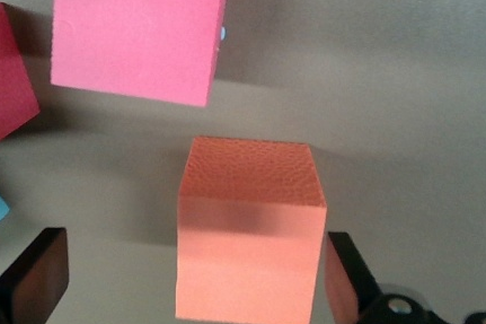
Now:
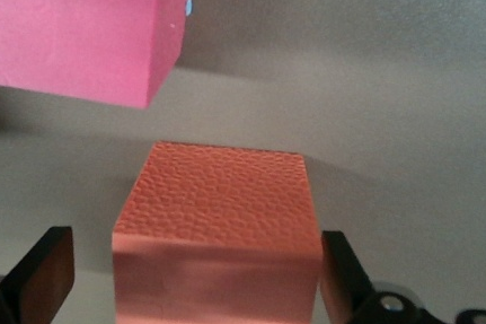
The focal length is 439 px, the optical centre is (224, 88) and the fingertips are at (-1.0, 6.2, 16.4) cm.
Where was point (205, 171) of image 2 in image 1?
[236, 156]
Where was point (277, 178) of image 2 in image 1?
[291, 161]
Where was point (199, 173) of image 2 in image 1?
[232, 157]
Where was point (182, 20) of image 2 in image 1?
[219, 44]
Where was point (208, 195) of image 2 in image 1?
[241, 172]
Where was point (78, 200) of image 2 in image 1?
[132, 184]
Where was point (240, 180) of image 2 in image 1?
[263, 162]
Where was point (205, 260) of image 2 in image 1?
[244, 215]
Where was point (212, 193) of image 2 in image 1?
[244, 171]
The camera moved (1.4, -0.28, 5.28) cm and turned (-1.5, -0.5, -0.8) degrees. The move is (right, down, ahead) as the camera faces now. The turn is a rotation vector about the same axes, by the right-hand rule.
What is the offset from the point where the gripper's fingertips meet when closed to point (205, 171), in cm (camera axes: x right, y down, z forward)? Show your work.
In image 1: (236, 156)
Lens distortion: small
With the camera's turn undone = (236, 156) rotated by (1.5, 0.5, 0.8) degrees = (239, 144)
Parallax in x = 239 - 205 = 34 px
Pixels from centre = 239 - 224 = 15 px
Depth = (focal length * move right - pixels from centre * move ahead) / parallax = (439 * 1.4 - 15 * 5.28) / 34 = (614.6 - 79.2) / 34 = 535.4 / 34 = 15.7 cm
Right of the camera = (x - centre x) * depth / focal length = (205 - 224) * 15.7 / 439 = -0.7 cm
Down from the camera = (y - centre y) * depth / focal length = (171 - 88) * 15.7 / 439 = 3.0 cm
From the fingertips = (right, down, depth) - fingertips = (-0.7, 3.0, 15.7) - (-1.0, 6.2, 16.4) = (0.3, -3.2, -0.7) cm
Between the fingers? no
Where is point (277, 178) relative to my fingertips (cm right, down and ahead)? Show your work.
In image 1: (291, 161)
Lens distortion: small
With the camera's turn undone = (291, 161) rotated by (1.5, 0.5, 0.8) degrees = (294, 150)
Parallax in y = 150 - 178 = -28 px
Pixels from centre = 150 - 88 = 62 px
Depth = (focal length * move down - pixels from centre * move ahead) / parallax = (439 * (-0.28) - 62 * 5.28) / (-28) = (-122.92 - 327.36) / (-28) = -450.28 / (-28) = 16.1 cm
Right of the camera = (x - centre x) * depth / focal length = (277 - 224) * 16.1 / 439 = 1.9 cm
Down from the camera = (y - centre y) * depth / focal length = (178 - 88) * 16.1 / 439 = 3.3 cm
From the fingertips = (right, down, depth) - fingertips = (1.9, 3.3, 16.1) - (-1.0, 6.2, 16.4) = (2.9, -2.9, -0.3) cm
Between the fingers? no
